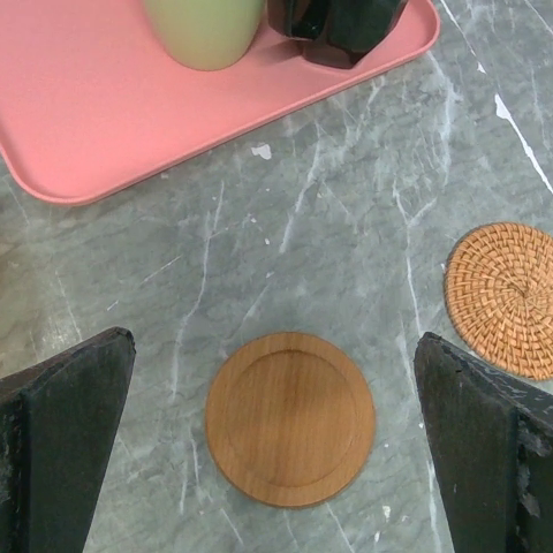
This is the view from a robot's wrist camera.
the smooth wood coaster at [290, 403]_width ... 3.5 inches
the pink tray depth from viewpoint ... 12.1 inches
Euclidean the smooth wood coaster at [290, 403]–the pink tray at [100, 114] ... 8.3 inches
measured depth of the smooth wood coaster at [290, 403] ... 10.4 inches
